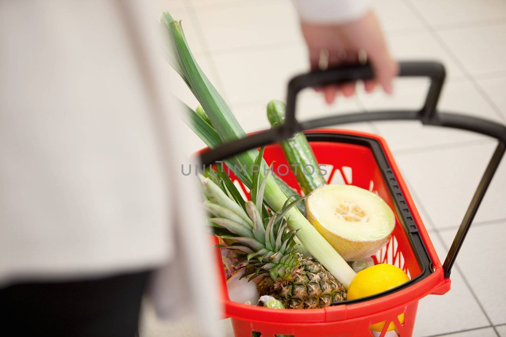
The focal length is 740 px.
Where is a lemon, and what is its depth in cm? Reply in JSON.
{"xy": [377, 285], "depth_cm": 97.2}
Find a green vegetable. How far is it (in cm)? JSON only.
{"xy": [246, 158], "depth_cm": 102.6}
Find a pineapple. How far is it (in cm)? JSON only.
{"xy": [268, 248], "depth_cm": 97.7}
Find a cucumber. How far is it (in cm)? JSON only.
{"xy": [296, 152], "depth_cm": 111.4}
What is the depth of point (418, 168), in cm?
149.5
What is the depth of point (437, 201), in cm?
141.3
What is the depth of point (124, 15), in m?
0.64
